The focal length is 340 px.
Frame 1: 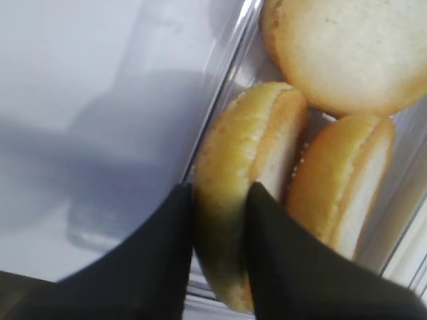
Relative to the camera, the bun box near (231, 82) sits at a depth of 175 mm.
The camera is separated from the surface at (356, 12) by 146 mm.
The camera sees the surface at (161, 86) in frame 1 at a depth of 170 mm.
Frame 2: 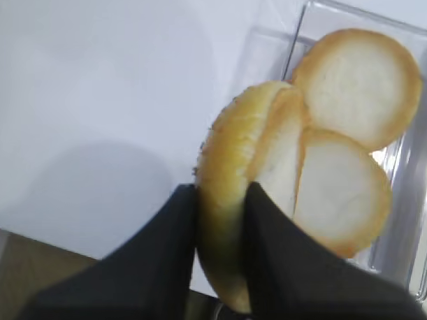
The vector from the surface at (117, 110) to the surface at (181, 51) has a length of 77 mm.
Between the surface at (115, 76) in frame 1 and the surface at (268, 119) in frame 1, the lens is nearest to the surface at (268, 119) in frame 1.
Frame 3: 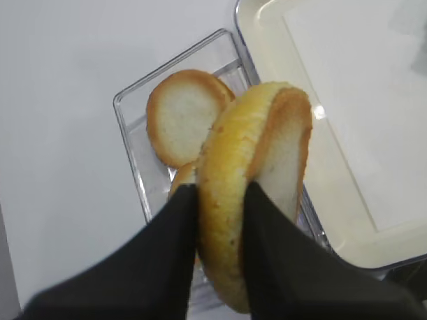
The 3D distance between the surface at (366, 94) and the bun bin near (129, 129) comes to 246 mm.
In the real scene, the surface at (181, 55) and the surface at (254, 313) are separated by 312 mm, point to point.
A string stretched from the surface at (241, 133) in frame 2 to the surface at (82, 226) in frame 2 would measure 225 mm.
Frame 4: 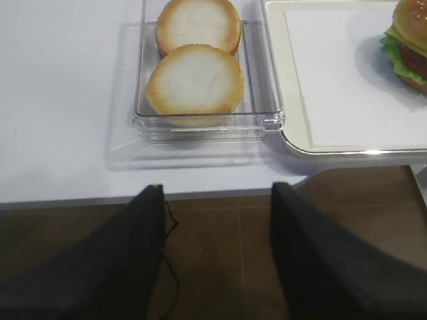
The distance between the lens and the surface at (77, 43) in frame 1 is 157 mm.
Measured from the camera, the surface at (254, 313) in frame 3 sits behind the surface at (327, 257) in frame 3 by 22 mm.
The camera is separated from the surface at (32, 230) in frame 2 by 291 mm.
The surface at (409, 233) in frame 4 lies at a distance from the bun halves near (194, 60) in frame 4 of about 1205 mm.
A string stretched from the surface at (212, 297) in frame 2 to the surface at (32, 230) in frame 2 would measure 161 mm.
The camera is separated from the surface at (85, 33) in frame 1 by 157 mm.
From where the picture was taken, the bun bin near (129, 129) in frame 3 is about 387 mm away.
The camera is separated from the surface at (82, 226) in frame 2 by 291 mm.
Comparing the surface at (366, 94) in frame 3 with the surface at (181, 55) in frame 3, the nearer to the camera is the surface at (366, 94) in frame 3.
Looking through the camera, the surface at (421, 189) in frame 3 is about 258 mm away.
